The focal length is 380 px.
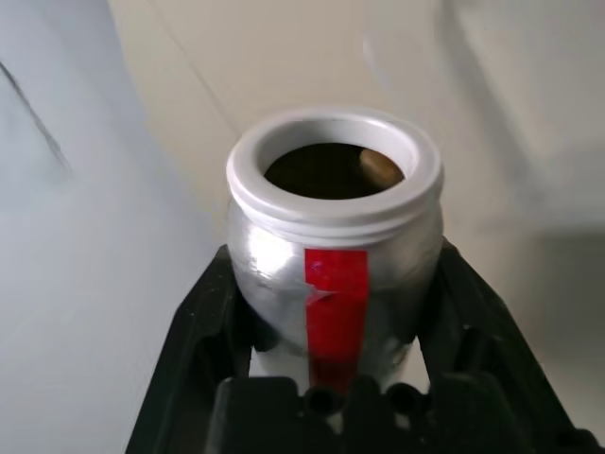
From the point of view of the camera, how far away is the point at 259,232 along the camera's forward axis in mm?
75

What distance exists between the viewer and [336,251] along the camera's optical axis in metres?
0.07

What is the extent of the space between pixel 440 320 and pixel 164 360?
0.06 meters

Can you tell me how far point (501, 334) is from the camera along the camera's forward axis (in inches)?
2.95

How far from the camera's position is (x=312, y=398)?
0.06 metres

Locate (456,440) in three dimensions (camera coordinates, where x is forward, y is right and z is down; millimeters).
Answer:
(54, 22, 31)

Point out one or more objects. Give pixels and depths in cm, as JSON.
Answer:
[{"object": "bottle", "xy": [336, 246], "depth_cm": 7.0}]

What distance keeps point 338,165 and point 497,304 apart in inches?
1.94

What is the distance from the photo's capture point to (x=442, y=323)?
0.286 feet

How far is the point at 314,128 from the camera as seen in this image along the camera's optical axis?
3.58 inches

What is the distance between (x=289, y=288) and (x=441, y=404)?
34mm

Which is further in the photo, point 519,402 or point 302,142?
point 302,142

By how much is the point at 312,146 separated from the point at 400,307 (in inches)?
1.74

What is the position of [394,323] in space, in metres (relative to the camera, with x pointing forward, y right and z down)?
(0.085, 0.020, 0.022)

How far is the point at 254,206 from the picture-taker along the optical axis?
71 mm

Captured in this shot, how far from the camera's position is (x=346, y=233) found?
0.07 metres

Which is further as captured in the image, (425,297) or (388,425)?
(425,297)
